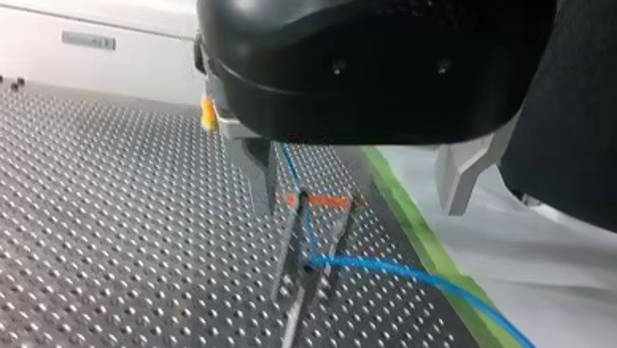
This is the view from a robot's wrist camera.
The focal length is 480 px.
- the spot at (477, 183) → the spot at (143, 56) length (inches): 33.9
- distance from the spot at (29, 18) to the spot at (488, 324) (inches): 47.0
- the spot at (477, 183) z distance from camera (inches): 33.0
